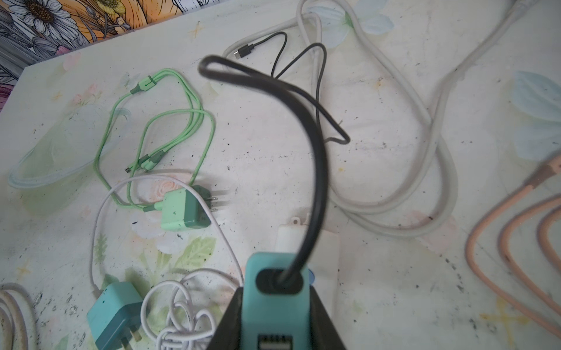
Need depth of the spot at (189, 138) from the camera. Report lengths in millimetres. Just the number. 267
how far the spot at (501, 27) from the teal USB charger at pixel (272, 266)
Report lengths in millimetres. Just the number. 306
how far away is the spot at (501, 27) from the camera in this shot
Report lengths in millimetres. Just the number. 193
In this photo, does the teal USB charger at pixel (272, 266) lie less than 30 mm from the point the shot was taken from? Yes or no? no
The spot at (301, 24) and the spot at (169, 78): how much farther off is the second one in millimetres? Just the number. 55
